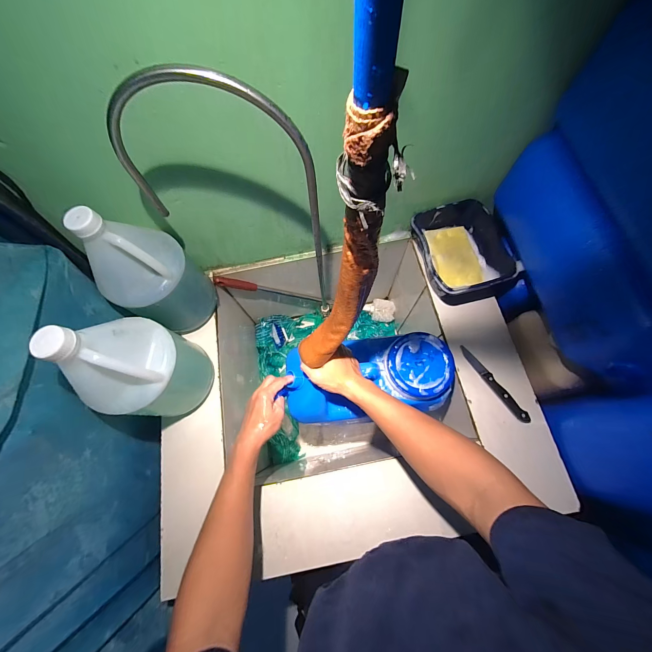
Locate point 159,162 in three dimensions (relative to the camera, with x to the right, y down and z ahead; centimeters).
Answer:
(-23.8, -23.4, 40.2)

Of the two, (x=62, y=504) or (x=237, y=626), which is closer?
(x=237, y=626)

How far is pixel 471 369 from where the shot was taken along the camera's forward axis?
583 mm

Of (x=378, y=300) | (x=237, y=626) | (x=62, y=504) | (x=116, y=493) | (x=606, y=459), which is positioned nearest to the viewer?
(x=237, y=626)

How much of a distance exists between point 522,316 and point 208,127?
26.60 inches

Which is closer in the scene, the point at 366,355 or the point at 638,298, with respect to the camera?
the point at 638,298

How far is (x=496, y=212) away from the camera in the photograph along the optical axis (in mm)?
587

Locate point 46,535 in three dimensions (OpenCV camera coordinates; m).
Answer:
(-0.378, 0.284, 0.381)

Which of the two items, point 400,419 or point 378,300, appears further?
point 378,300

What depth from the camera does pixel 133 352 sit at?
0.402 meters

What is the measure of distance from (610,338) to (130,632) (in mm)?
879

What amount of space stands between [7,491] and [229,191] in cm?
50.5

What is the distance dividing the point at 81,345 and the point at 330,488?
452 millimetres

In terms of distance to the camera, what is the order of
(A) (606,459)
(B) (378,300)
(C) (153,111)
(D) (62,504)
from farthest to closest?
1. (B) (378,300)
2. (A) (606,459)
3. (D) (62,504)
4. (C) (153,111)

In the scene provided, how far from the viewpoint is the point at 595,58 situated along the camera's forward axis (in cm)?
37.3

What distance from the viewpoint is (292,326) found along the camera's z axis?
975 millimetres

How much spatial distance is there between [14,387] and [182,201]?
0.351m

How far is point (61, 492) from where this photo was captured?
40.1cm

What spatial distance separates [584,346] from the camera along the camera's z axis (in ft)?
1.477

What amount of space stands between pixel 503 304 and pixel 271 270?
0.593 meters

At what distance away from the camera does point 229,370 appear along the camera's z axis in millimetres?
939

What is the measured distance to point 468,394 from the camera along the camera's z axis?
0.570m

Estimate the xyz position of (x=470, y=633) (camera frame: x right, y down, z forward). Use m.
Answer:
(0.112, 0.239, 0.219)
